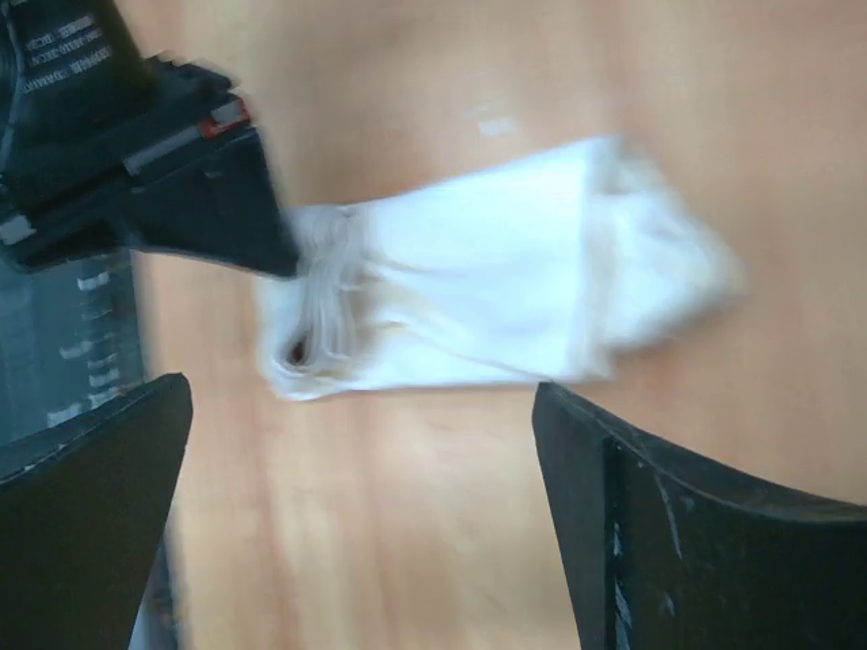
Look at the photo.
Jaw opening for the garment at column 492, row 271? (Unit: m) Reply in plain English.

The estimated width of the garment at column 492, row 271 is 0.100 metres.

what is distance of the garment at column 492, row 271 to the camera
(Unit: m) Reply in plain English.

Looking through the camera, the garment at column 492, row 271 is about 0.269 metres away.

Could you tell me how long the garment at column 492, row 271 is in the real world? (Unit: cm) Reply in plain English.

Tip to tip, the garment at column 492, row 271 measures about 21.9 centimetres.

